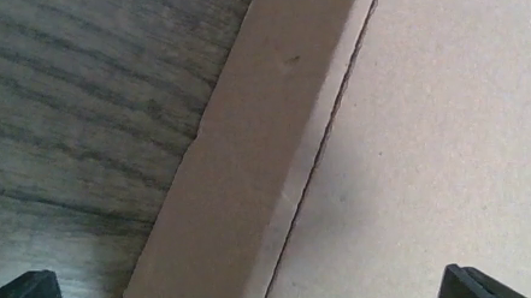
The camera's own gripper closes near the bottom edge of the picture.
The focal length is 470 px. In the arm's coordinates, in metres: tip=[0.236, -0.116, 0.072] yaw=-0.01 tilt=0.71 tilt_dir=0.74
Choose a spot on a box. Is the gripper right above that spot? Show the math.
Box: at (413, 118)
Going straight down, the gripper lands at: (222, 282)
Offset right in the image ≈ 0.053 m
Offset up in the image ≈ 0.038 m
Image right, in the arm's axes = (cos(yaw), sin(yaw)) = (cos(-0.01), sin(-0.01)) = (1.000, -0.010)
Image up, in the arm's axes = (-sin(yaw), cos(yaw)) = (0.010, 1.000)
Move = offset right * image right + offset up * image up = 0.053 * (1.000, -0.010) + 0.038 * (0.010, 1.000) = (0.053, 0.037) m
New position = tip + move = (0.236, -0.116) + (0.053, 0.037) = (0.289, -0.079) m
Length of the move = sqrt(0.053^2 + 0.037^2) = 0.065 m
Lined up (within 0.02 m)? 0.065 >= 0.02, so no
